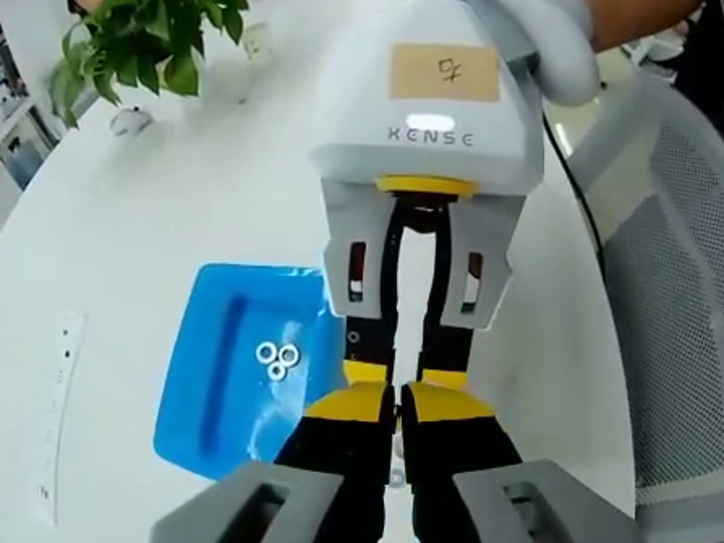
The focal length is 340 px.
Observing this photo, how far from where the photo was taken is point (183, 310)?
31.7 centimetres

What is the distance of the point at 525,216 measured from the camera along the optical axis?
0.320 m

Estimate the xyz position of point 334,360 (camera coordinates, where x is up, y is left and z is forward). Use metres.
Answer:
(-0.069, 0.022, 0.258)

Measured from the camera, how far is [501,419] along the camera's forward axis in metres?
0.228

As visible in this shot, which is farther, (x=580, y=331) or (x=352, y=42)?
(x=580, y=331)

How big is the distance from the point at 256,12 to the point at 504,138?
4.160 ft

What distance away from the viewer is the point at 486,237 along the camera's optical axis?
0.447 feet

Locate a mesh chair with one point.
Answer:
[697, 294]

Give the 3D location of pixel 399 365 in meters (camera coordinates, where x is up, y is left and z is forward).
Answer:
(-0.075, -0.028, 0.265)

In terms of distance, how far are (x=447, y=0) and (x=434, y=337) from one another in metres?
0.131

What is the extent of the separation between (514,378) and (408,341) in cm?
9.1

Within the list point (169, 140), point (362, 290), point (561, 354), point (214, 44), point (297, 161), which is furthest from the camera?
point (214, 44)

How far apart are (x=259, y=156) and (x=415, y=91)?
403mm

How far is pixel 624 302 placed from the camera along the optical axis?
278 millimetres

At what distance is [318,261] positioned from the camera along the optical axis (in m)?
0.327

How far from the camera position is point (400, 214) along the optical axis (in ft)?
0.478

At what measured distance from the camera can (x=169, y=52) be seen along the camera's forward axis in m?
0.388
